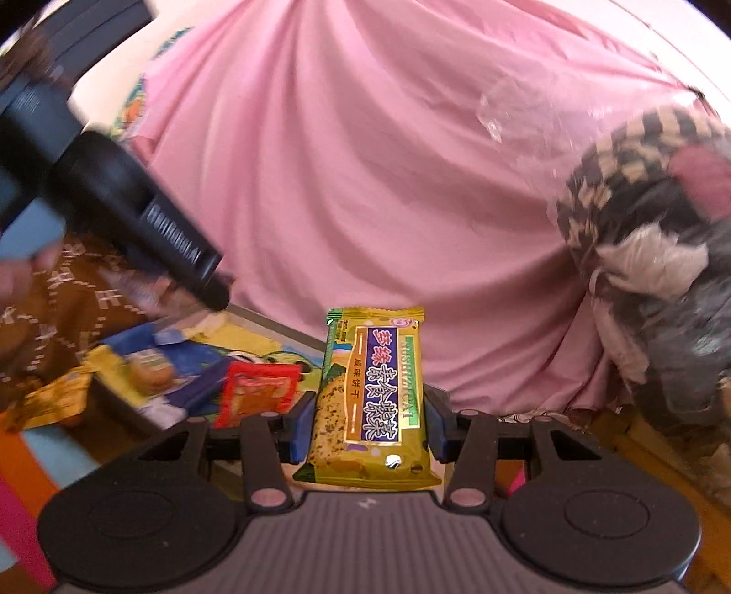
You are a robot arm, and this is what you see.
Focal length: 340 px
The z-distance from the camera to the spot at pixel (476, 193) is 468 millimetres.
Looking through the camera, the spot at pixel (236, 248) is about 482 millimetres away.
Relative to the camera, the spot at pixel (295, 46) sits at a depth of 478 millimetres.
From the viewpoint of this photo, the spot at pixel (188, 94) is 474 millimetres away.
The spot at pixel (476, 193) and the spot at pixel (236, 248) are 373 millimetres apart.
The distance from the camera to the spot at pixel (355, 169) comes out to 483 millimetres.
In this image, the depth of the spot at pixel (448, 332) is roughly 458 millimetres.
